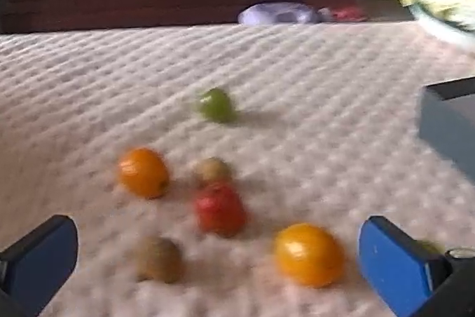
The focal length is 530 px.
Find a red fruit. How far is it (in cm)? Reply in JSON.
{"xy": [221, 210], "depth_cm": 29.1}
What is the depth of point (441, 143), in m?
0.364
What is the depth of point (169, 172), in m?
0.332
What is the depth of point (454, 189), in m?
0.331
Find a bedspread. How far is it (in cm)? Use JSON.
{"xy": [81, 83], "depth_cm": 47.5}
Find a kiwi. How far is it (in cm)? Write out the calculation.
Position in the image: (158, 259)
Edge pixels: (134, 259), (183, 259)
Size in the image = 183 - 134 = 49 px
Real size ≈ 2.6 cm
Distance = focal length · real size / size in the image = 530 · 2.6 / 49 = 28.1 cm
